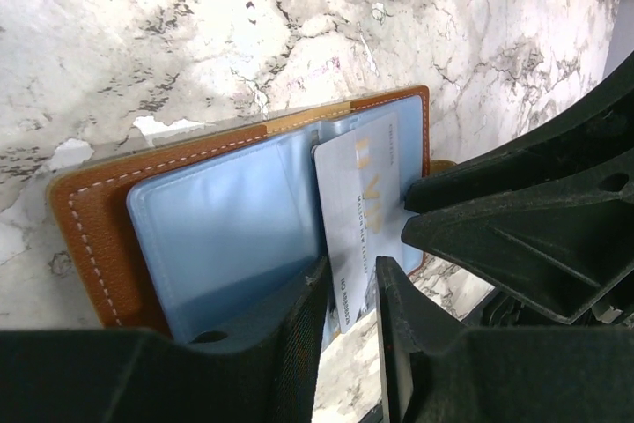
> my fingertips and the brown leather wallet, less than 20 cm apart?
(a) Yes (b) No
(a)
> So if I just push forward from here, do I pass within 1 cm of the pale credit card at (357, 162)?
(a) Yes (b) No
(b)
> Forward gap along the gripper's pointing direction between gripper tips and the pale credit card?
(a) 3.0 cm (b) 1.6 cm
(a)
